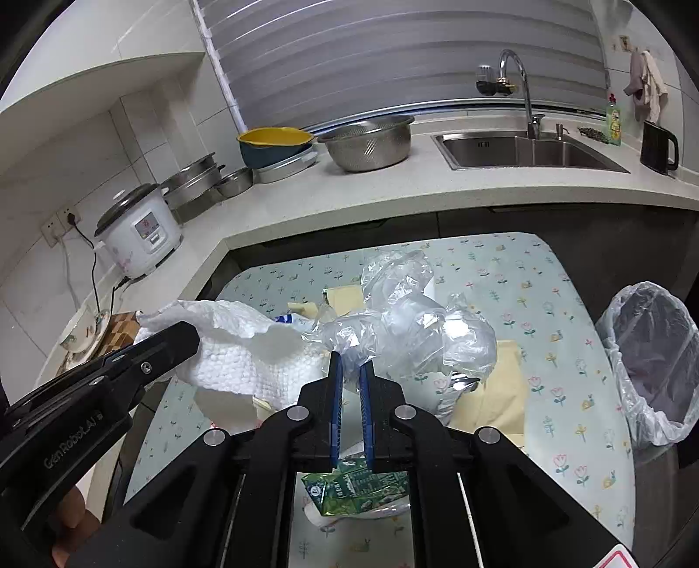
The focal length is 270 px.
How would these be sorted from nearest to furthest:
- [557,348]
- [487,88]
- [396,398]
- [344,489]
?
[396,398]
[344,489]
[557,348]
[487,88]

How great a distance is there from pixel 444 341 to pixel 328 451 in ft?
0.278

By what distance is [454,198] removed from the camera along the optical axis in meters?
0.467

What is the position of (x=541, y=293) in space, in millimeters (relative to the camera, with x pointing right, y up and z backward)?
(268, 2, -315)

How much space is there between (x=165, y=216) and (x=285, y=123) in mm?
624

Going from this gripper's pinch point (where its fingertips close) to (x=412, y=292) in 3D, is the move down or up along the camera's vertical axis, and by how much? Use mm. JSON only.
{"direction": "up", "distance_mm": 37}

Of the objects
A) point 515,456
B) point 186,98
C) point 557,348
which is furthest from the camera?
point 186,98

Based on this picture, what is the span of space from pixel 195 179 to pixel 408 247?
2.561 ft

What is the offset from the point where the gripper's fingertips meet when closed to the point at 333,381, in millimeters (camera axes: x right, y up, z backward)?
(-8, 4, 32)

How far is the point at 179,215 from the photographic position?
0.869m

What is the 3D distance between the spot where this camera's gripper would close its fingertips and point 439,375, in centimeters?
4.6

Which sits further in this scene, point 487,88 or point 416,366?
point 487,88

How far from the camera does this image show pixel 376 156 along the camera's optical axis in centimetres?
61.1

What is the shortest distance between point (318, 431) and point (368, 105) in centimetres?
109.0

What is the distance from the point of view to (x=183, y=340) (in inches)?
4.48

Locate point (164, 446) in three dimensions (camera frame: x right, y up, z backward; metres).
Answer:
(-0.291, -0.237, -0.298)

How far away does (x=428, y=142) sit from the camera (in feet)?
2.480

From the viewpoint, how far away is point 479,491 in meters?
0.053

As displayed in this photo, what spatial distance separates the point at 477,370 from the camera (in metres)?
0.130

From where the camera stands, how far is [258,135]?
86.3 cm

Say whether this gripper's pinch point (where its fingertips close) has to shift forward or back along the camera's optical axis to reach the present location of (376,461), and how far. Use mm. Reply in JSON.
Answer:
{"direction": "back", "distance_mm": 63}

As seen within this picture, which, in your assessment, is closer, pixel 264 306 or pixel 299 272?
pixel 264 306

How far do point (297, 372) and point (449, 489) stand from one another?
118 mm

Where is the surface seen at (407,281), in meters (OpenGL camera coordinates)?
(0.033, 0.008, -0.156)

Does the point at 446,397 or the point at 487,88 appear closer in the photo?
the point at 446,397

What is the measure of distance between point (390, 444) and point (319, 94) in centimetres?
112.3

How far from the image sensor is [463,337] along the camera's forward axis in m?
0.131
